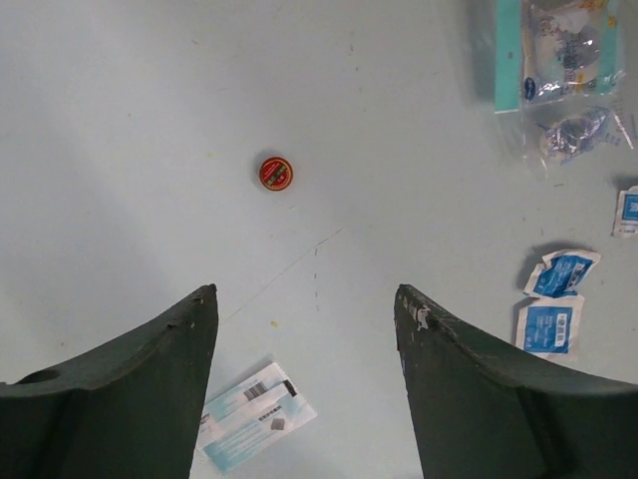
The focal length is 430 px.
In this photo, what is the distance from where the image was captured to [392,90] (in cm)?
32.5

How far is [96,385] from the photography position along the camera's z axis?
0.066 m

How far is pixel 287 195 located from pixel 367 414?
0.633 ft

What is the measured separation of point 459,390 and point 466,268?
269 millimetres

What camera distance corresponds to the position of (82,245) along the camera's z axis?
34.7 cm

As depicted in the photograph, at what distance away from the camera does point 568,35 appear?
0.299 meters

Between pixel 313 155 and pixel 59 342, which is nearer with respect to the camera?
pixel 313 155

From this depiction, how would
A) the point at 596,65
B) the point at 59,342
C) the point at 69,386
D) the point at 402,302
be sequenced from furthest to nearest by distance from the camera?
the point at 59,342 > the point at 596,65 > the point at 402,302 > the point at 69,386

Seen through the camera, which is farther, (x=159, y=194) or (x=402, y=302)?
(x=159, y=194)

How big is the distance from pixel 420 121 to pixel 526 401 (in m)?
0.295

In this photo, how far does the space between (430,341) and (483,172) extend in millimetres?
259

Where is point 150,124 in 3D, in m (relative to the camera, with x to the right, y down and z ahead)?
(-0.133, -0.091, 0.334)

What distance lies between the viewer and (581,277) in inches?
13.04

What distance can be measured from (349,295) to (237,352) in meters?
0.104

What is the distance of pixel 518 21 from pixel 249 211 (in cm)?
23.7

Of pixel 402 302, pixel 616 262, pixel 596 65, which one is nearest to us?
pixel 402 302

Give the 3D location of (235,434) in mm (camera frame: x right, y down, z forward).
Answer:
(-71, 166, 361)

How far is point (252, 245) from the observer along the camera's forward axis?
0.343 metres

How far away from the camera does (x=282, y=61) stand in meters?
0.325

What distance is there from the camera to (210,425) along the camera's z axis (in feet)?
1.185

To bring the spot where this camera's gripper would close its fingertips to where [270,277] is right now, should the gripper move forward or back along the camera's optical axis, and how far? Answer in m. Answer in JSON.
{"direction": "forward", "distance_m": 0.196}

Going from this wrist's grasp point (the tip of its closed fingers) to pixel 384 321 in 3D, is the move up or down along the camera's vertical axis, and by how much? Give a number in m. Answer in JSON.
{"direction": "down", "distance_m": 0.047}

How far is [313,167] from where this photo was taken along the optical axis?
33.4 centimetres

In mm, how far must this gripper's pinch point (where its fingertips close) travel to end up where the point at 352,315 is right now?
205

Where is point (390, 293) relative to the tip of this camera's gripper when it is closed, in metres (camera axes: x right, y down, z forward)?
(0.062, 0.024, 0.195)

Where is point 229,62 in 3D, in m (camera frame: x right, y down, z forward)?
(-0.068, -0.136, 0.326)

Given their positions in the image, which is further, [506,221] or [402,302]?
[506,221]
